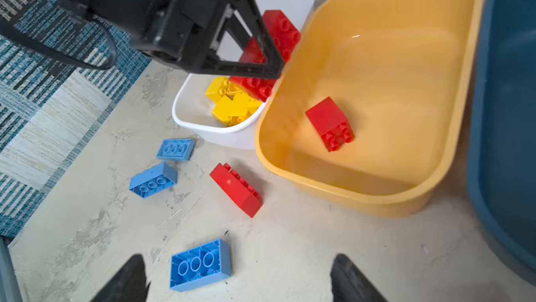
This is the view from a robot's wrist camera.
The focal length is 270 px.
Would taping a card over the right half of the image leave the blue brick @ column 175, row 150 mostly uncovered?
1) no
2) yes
2) yes

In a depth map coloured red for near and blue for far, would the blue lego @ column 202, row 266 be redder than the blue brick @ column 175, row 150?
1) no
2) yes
2) yes

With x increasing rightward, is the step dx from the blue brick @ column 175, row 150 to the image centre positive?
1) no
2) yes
2) yes

